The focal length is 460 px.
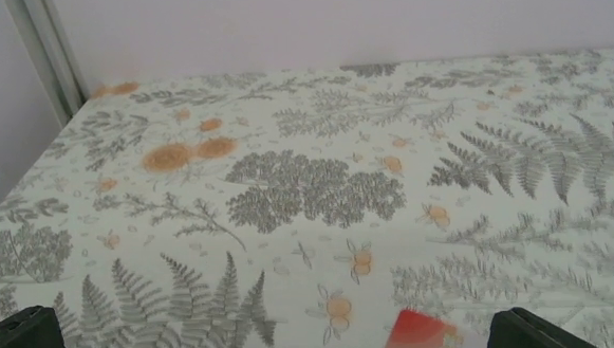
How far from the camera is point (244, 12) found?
0.441 m

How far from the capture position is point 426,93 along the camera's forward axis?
418 millimetres

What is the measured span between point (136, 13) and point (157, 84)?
0.076 metres

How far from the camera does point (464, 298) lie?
244mm

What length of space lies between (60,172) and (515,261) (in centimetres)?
33.8

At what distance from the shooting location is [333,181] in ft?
1.079

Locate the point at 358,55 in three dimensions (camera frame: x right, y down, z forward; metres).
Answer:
(0.052, -0.121, 0.472)

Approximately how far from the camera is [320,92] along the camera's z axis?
0.434 m

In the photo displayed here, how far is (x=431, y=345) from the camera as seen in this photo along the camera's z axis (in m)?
0.224

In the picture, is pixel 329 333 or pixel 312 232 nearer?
pixel 329 333

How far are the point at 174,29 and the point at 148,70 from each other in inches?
2.35

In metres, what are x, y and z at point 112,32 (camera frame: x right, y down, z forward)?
(-0.200, -0.146, 0.452)

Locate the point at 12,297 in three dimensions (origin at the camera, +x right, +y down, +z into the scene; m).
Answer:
(-0.179, 0.075, 0.262)

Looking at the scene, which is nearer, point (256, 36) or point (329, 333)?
point (329, 333)

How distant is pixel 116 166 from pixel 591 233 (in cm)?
33.3

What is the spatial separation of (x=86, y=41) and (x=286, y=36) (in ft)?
0.692

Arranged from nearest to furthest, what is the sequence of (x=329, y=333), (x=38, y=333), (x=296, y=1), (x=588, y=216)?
(x=38, y=333)
(x=329, y=333)
(x=588, y=216)
(x=296, y=1)

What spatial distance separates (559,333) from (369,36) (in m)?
0.411

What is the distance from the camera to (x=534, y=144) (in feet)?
1.137

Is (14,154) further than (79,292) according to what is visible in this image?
Yes

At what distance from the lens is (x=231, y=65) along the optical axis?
479 millimetres

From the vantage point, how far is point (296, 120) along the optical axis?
15.76 inches

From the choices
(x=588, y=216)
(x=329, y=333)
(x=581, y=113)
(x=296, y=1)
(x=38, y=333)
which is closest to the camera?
(x=38, y=333)
